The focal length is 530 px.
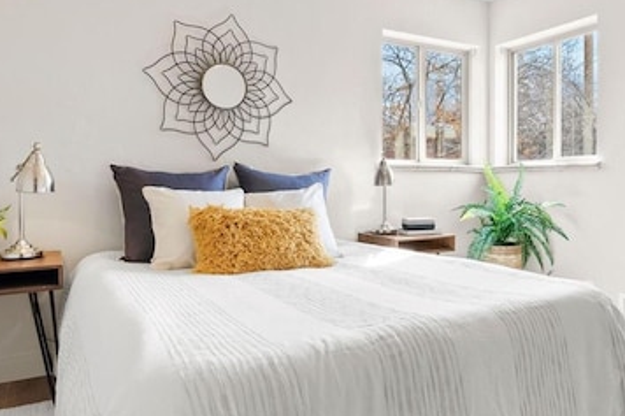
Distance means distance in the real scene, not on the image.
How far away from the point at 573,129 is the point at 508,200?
0.71 meters

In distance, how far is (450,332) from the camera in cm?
143

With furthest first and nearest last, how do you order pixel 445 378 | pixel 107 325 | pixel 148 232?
pixel 148 232
pixel 107 325
pixel 445 378

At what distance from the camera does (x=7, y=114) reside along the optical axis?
288cm

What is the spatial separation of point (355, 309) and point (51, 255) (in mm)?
1754

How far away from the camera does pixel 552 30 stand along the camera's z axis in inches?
145

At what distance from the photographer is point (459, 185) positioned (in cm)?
422

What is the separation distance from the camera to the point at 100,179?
3064 mm

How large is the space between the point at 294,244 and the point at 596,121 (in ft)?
7.94

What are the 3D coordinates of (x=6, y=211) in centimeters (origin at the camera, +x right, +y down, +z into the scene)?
(-150, 1, 286)

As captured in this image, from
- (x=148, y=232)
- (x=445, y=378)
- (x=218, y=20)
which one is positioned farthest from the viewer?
(x=218, y=20)

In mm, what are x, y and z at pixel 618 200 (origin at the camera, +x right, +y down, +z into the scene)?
(2000, -43, 3246)

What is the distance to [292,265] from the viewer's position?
2407 millimetres

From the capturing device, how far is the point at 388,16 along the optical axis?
3.84 m

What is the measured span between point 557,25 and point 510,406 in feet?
10.2

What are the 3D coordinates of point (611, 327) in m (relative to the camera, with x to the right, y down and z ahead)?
(1.01, 0.40, 1.70)

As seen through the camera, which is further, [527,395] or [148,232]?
[148,232]

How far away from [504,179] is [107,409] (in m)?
3.58

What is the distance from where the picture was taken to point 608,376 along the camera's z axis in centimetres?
169

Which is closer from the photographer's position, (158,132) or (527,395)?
(527,395)

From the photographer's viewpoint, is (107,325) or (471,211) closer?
(107,325)

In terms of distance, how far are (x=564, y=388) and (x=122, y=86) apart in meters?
2.67

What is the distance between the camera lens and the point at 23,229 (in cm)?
291
